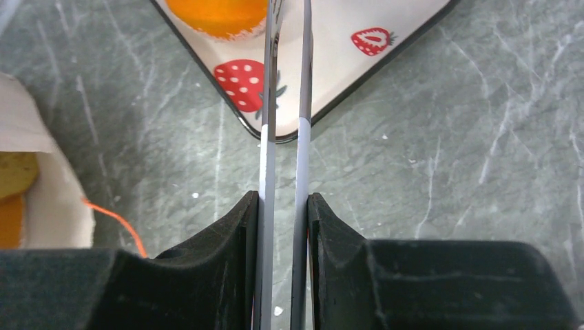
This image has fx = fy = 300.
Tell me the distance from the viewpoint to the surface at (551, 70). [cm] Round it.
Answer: 27
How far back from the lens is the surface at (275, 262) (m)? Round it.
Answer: 0.32
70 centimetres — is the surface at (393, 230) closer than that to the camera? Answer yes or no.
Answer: yes
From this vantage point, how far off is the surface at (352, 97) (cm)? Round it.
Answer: 31
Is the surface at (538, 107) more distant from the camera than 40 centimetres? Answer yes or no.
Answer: no
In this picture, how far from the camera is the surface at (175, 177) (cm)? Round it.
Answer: 36
